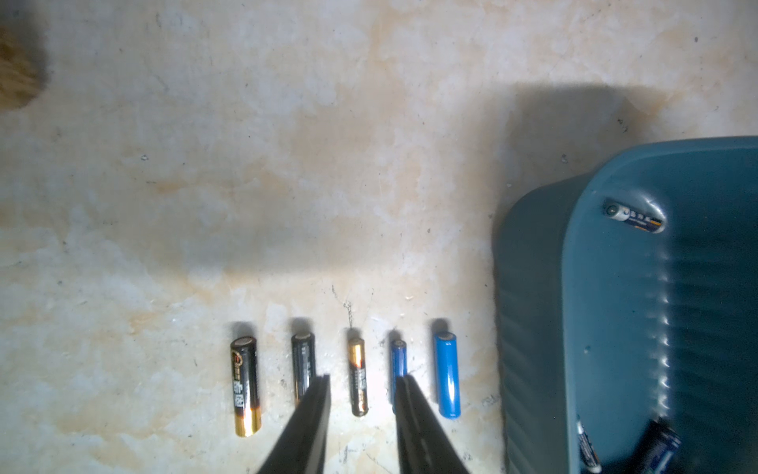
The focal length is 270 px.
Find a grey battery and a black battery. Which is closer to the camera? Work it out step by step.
Grey battery: at (617, 211), depth ~ 18.1 cm
Black battery: at (304, 341), depth ~ 15.1 cm
Compare the depths: 15.1 < 18.1
Closer: black battery
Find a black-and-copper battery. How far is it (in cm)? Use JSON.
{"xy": [246, 344], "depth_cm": 14.7}
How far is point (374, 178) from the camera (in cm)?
16.5
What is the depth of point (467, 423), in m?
0.181
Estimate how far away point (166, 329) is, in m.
0.151
